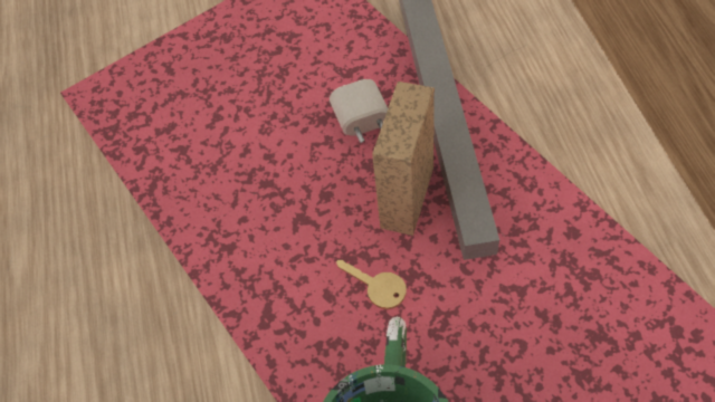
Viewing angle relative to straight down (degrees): 32
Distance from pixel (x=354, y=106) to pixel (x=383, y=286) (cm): 14.7
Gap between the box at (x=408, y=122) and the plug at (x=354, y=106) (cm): 2.1
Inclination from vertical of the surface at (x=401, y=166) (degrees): 0
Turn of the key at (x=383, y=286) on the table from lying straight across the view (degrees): 25
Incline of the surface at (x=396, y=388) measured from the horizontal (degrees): 88
